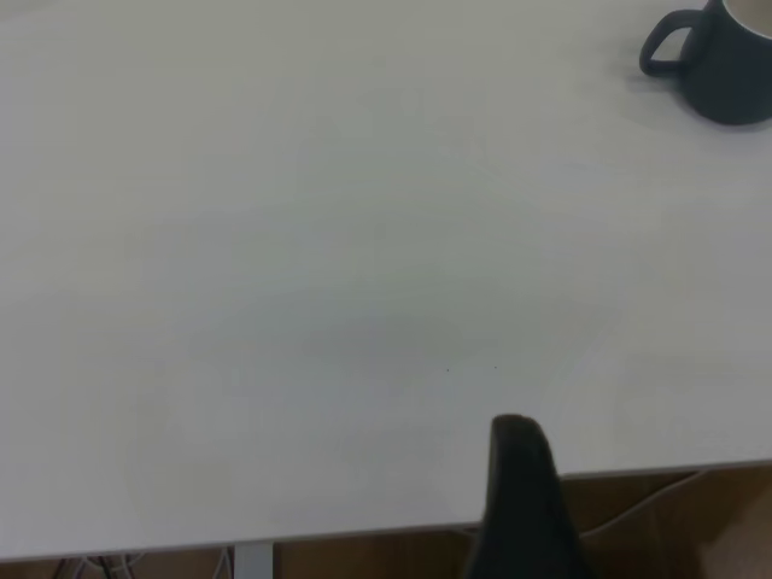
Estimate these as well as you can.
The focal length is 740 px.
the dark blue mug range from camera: 53.7 centimeters
